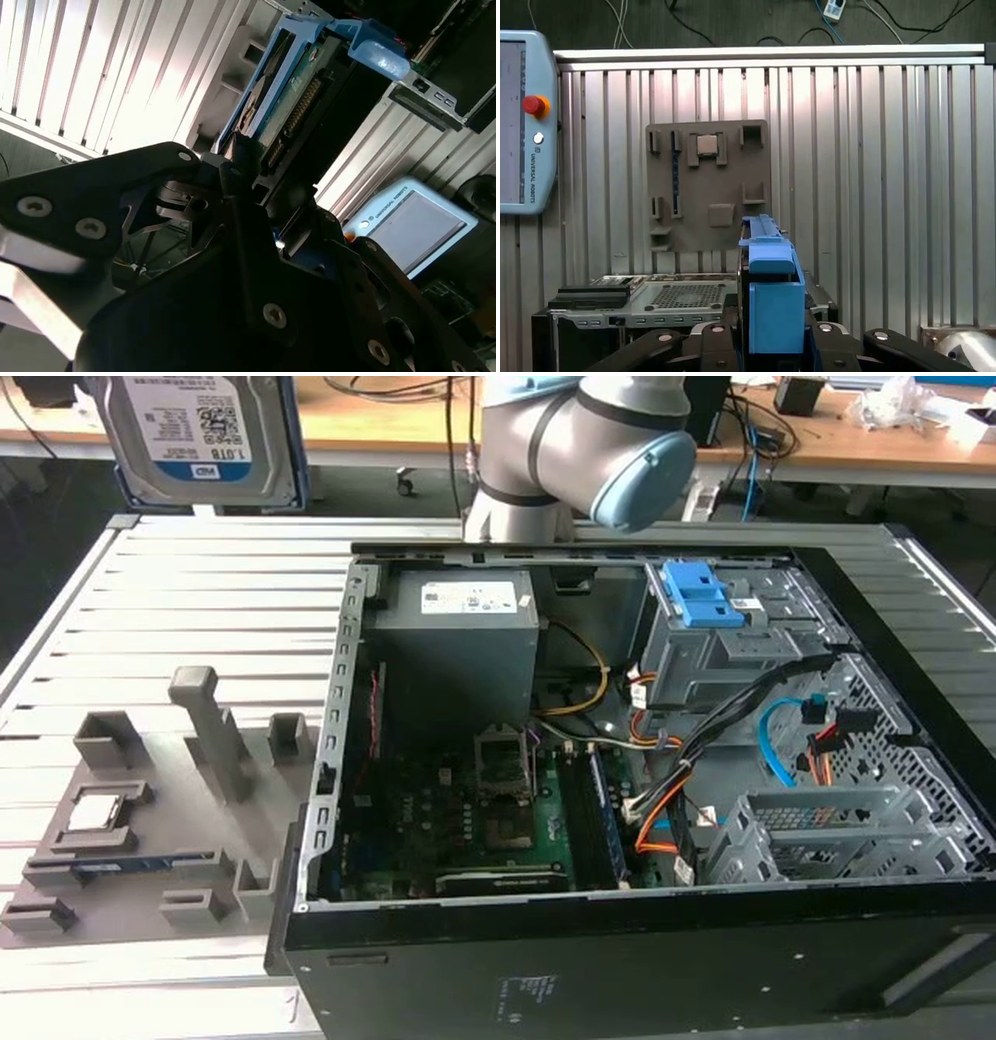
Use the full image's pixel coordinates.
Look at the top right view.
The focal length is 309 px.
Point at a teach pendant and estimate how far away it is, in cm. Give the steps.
Location: (523, 124)
Edges: (529, 31), (529, 214)
Size in pixels = 214 - 31 = 183 px
True size ~ 29.5 cm
Distance = focal length * true size / size in pixels = 309 * 29.5 / 183 = 49.8 cm
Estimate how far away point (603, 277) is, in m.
0.51
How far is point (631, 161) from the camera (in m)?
0.53
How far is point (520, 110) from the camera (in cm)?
49.4
